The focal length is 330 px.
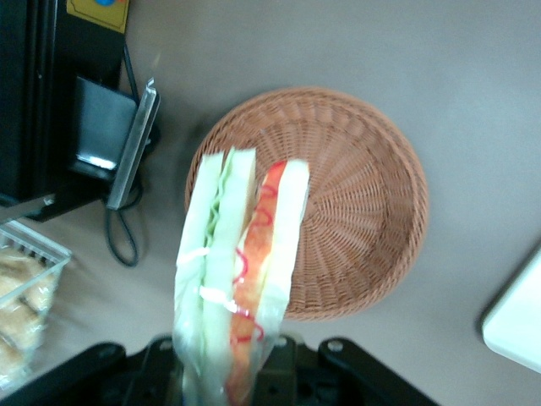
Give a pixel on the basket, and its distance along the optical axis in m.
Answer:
[347, 195], 0.419 m

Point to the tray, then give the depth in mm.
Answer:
(517, 318), 444 mm

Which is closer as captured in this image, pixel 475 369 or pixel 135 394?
pixel 135 394

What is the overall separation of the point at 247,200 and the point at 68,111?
0.327 meters

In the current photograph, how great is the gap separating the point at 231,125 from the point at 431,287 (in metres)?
0.347

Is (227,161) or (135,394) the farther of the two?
(227,161)

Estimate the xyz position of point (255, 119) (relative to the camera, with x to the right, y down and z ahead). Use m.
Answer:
(-0.020, -0.103, 0.386)

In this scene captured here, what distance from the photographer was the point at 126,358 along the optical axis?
0.111 meters

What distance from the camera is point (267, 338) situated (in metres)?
0.115

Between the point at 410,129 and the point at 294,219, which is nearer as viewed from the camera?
the point at 294,219

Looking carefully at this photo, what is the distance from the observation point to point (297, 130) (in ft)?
1.330

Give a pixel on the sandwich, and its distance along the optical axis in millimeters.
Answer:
(238, 279), 114 millimeters

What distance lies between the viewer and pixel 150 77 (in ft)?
1.402

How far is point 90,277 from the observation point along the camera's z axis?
543 millimetres

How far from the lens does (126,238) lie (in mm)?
508

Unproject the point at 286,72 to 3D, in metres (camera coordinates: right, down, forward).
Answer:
(0.016, -0.166, 0.401)

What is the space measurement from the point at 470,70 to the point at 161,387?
1.419ft

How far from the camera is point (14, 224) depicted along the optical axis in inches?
20.30

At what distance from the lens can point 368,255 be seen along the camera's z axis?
1.426 feet

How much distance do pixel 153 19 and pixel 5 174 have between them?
248mm
